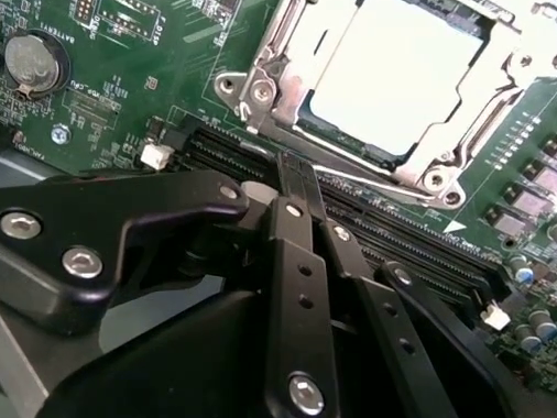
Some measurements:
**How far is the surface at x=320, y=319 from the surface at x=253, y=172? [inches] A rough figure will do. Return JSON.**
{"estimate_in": 4}

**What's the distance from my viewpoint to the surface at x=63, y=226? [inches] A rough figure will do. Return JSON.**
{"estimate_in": 3}

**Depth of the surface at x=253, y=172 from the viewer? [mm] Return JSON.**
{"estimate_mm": 166}

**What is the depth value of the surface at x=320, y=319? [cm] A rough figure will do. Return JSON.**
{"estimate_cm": 8}

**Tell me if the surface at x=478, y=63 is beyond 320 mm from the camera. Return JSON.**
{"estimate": false}

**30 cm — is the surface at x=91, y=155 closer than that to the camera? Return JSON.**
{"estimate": true}

